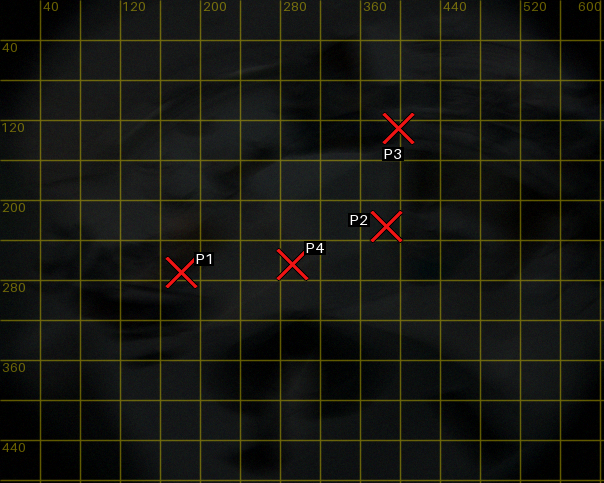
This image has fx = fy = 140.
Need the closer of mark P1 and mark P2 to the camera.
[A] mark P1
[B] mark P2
[B]

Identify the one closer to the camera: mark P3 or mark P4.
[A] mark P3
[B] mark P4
[B]

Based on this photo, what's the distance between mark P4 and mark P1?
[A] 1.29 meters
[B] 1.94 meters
[B]

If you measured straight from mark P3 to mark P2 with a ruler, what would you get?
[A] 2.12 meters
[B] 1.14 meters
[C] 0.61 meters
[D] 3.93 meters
[A]

